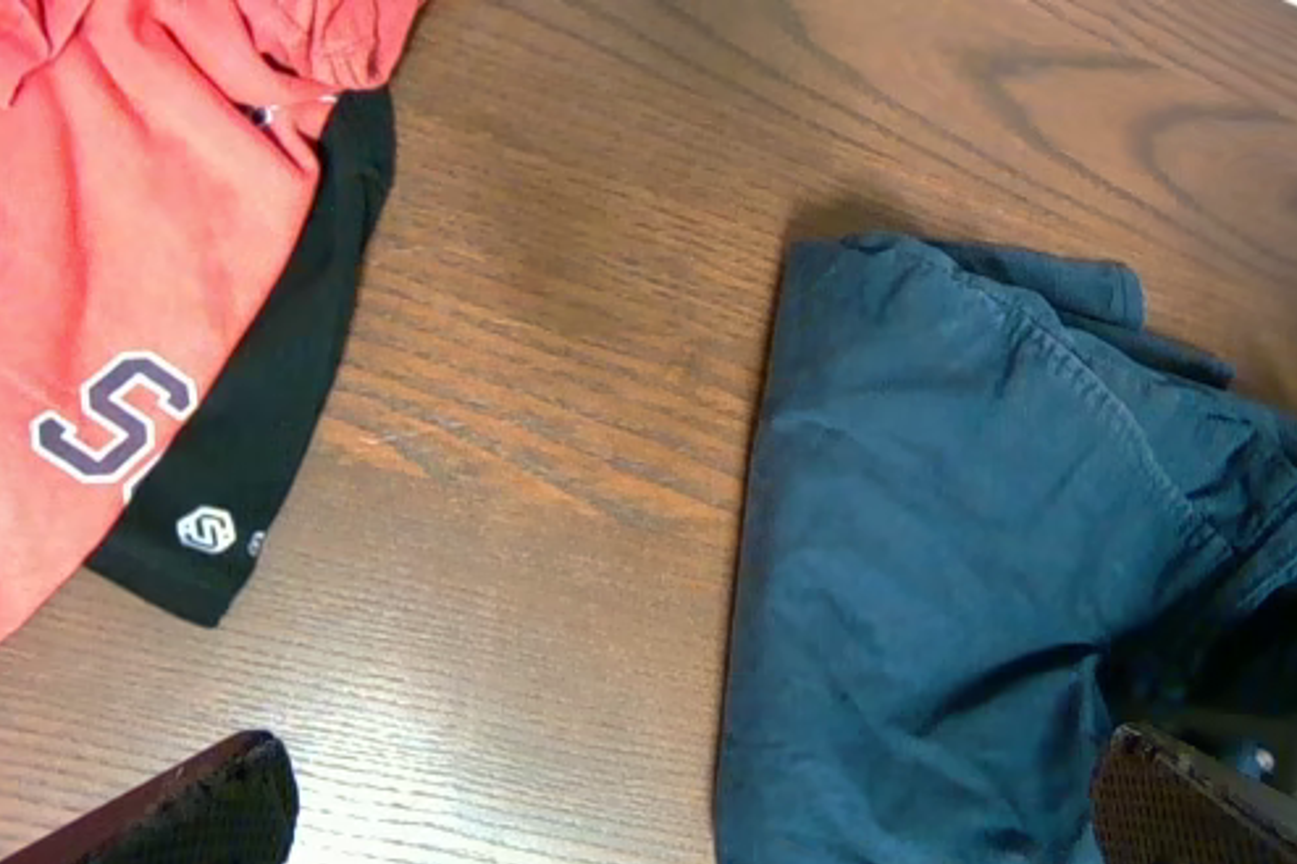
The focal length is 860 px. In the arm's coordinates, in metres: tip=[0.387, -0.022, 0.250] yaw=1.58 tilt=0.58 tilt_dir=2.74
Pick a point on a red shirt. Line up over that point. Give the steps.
Red shirt: pixel (87, 132)
Spot straight below the gripper: (528, 599)
Offset right in the picture ≈ -0.159 m
Offset up in the picture ≈ 0.165 m
Picture right, in the arm's axes = (cos(yaw), sin(yaw)) = (cos(1.58), sin(1.58)) = (-0.009, 1.000)
Picture up, in the arm's axes = (-sin(yaw), cos(yaw)) = (-1.000, -0.009)
Move = offset right * picture right + offset up * picture up = -0.159 * (-0.009, 1.000) + 0.165 * (-1.000, -0.009) = (-0.164, -0.160) m
New position = tip + move = (0.387, -0.022) + (-0.164, -0.160) = (0.223, -0.182) m
Length of the move = sqrt((-0.164)^2 + (-0.160)^2) = 0.229 m
Already lined up (within 0.02 m)? 0.229 >= 0.02, so no
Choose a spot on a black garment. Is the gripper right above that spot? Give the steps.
Black garment: pixel (179, 550)
Spot straight below the gripper: (528, 599)
Offset right in the picture ≈ -0.126 m
Offset up in the picture ≈ 0.019 m
Picture right, in the arm's axes = (cos(yaw), sin(yaw)) = (cos(1.58), sin(1.58)) = (-0.009, 1.000)
Picture up, in the arm's axes = (-sin(yaw), cos(yaw)) = (-1.000, -0.009)
Move = offset right * picture right + offset up * picture up = -0.126 * (-0.009, 1.000) + 0.019 * (-1.000, -0.009) = (-0.018, -0.126) m
New position = tip + move = (0.387, -0.022) + (-0.018, -0.126) = (0.369, -0.148) m
Length of the move = sqrt((-0.018)^2 + (-0.126)^2) = 0.127 m
Lined up (within 0.02 m)? 0.127 >= 0.02, so no
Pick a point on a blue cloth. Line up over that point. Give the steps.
Blue cloth: pixel (1054, 534)
Spot straight below the gripper: (528, 599)
Offset right in the picture ≈ 0.238 m
Offset up in the picture ≈ 0.030 m
Picture right, in the arm's axes = (cos(yaw), sin(yaw)) = (cos(1.58), sin(1.58)) = (-0.009, 1.000)
Picture up, in the arm's axes = (-sin(yaw), cos(yaw)) = (-1.000, -0.009)
Move = offset right * picture right + offset up * picture up = 0.238 * (-0.009, 1.000) + 0.030 * (-1.000, -0.009) = (-0.032, 0.238) m
New position = tip + move = (0.387, -0.022) + (-0.032, 0.238) = (0.355, 0.216) m
Length of the move = sqrt((-0.032)^2 + 0.238^2) = 0.240 m
Already lined up (within 0.02 m)? 0.240 >= 0.02, so no
